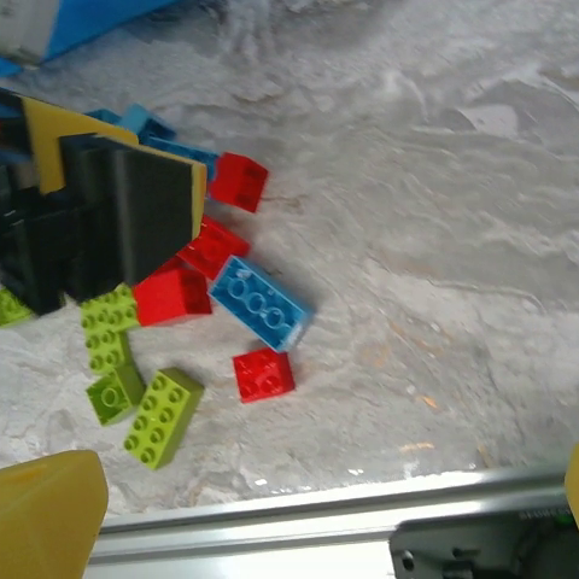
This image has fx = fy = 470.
If the camera were level and pointing due north, would the lime brick at <173, 397> be toward the east or west?
Answer:
west
From the camera's view, to which side is the lime brick at <173, 397> displaced from the gripper, left or right?
Answer:
left
